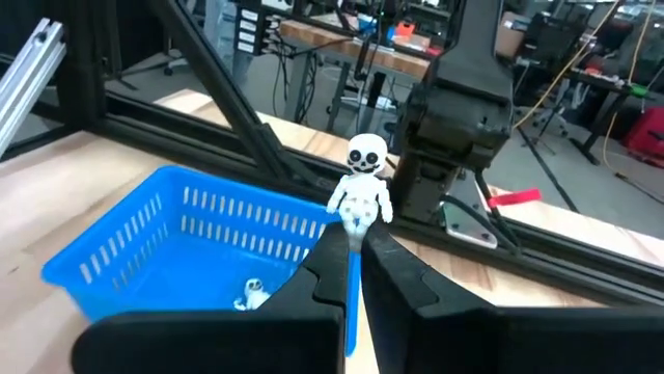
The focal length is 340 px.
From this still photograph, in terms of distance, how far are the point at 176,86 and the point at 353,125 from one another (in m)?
1.38

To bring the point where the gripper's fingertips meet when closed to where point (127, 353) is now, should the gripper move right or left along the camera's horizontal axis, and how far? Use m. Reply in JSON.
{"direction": "left", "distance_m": 0.032}

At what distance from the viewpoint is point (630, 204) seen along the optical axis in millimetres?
2663

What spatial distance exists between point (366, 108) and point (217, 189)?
2.48m

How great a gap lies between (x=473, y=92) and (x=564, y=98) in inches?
169.23

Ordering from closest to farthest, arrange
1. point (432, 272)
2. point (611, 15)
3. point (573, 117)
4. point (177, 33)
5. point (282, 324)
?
point (282, 324) → point (432, 272) → point (177, 33) → point (611, 15) → point (573, 117)

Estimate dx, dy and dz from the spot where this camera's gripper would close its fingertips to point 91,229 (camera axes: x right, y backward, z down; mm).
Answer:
(-138, -71, 4)

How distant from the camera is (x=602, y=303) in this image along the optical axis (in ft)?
1.06

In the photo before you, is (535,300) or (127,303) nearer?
(127,303)

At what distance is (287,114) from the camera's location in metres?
1.45

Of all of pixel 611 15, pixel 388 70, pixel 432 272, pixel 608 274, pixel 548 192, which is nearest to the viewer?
pixel 432 272

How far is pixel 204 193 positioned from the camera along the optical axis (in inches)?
9.84

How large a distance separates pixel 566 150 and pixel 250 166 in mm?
4123

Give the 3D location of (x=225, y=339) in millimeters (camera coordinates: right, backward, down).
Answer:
(-11, -35, 16)

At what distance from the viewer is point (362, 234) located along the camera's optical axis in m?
0.10

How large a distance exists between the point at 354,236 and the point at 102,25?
0.36 meters

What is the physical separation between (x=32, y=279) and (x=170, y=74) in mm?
2979

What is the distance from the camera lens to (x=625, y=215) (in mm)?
2459

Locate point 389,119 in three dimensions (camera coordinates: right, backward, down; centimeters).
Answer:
(46.3, -266.2, -51.8)

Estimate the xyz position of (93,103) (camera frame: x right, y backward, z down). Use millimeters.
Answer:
(-244, -346, -85)

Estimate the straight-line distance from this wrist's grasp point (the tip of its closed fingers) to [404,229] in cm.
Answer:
22.9

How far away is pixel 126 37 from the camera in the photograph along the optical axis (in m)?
2.54

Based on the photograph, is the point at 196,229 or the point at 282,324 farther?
the point at 196,229

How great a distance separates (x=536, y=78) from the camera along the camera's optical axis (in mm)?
3435

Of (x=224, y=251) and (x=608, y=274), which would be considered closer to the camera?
(x=224, y=251)

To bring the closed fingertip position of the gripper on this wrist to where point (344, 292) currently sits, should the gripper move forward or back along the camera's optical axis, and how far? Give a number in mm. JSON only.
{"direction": "back", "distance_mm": 44}

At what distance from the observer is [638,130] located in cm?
356.9
